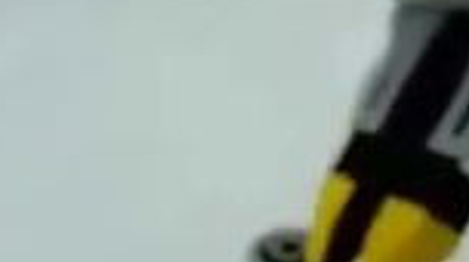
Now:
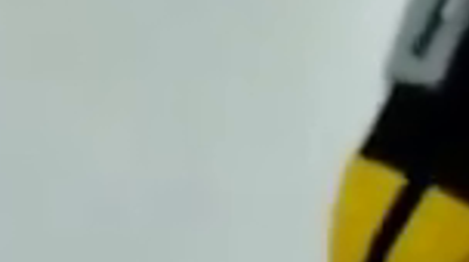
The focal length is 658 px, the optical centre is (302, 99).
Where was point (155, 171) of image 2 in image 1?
[264, 154]
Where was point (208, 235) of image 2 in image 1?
[283, 186]
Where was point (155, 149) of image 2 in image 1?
[267, 144]
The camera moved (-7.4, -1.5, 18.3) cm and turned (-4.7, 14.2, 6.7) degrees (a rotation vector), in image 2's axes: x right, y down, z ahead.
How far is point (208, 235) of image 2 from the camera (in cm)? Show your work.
Same point in image 1: (283, 186)
Lens distortion: small
With the camera's turn undone = (283, 186) rotated by (4.7, -14.2, -6.7) degrees = (124, 145)
Parallax in y = 145 - 235 = -90 px
Pixels from centre = 145 - 99 = 46 px
Depth = (focal length * move down - pixels from centre * move ahead) / parallax = (658 * (-1.5) - 46 * 18.3) / (-90) = (-987 - 841.8) / (-90) = -1828.8 / (-90) = 20.3 cm
